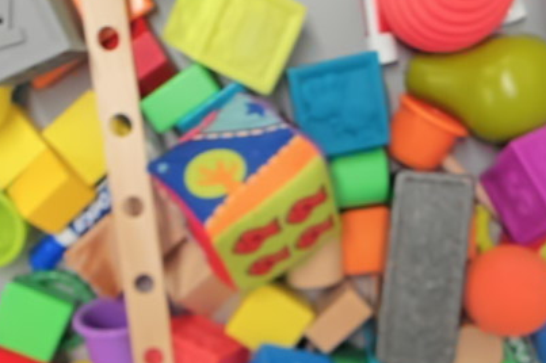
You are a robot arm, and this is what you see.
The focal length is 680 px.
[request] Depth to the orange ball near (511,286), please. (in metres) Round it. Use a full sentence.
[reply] In camera coordinates, the orange ball near (511,286) has a depth of 0.43 m.
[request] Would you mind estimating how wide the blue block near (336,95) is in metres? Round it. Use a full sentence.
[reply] The span of the blue block near (336,95) from edge to edge is 0.06 m.
